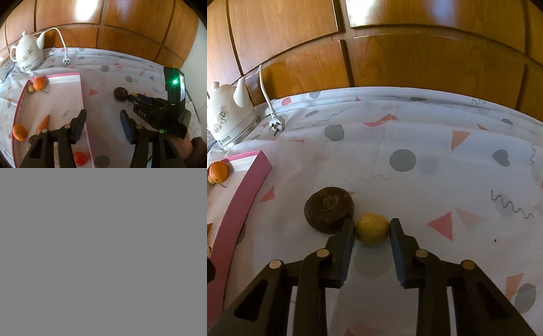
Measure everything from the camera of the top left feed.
Query: What width must the gripper clear to close on the dark fruit at pixel column 121, row 93 in centimetres? Digits only.
Result: 4.0
Query: How far back from the lens is the dark fruit at pixel column 121, row 93 in centimetres? Digits only.
Result: 20.8
Query: Range to the carrot at pixel column 44, row 124 in centimetres? Digits only.
Result: 12.1
